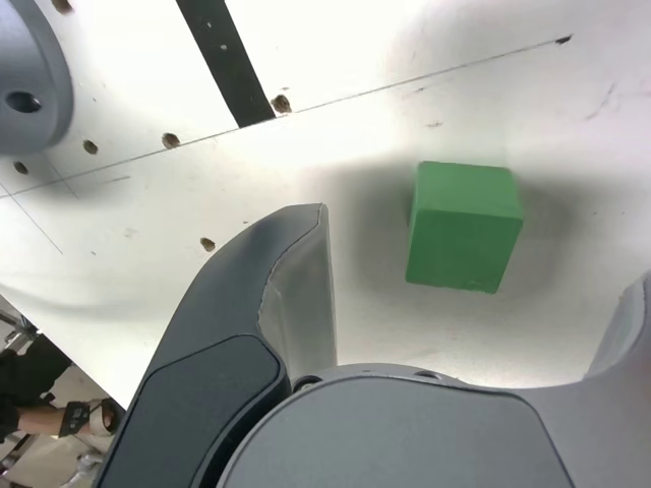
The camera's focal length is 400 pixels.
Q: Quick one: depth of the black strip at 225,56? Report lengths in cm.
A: approximately 17.0 cm
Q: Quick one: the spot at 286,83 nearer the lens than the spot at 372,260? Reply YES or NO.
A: YES
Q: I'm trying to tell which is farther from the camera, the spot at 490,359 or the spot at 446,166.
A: the spot at 490,359
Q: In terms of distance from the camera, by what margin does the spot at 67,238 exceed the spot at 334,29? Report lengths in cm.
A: approximately 11.3 cm
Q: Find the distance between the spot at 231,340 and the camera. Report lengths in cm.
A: approximately 7.6 cm
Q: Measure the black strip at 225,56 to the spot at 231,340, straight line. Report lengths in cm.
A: approximately 13.9 cm
